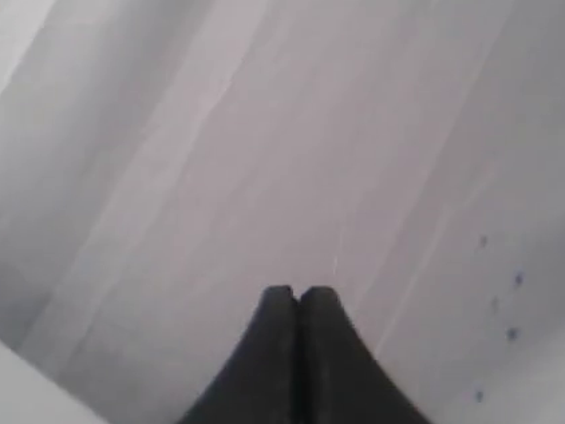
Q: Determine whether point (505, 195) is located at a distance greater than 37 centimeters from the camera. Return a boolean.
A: true
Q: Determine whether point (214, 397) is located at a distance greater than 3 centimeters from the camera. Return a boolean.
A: true
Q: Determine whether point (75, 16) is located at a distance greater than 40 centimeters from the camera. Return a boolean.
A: true
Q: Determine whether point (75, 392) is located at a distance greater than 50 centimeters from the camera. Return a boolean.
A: true
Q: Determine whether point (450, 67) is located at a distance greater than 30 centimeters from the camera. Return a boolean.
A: true
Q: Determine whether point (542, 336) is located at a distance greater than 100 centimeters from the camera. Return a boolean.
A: false
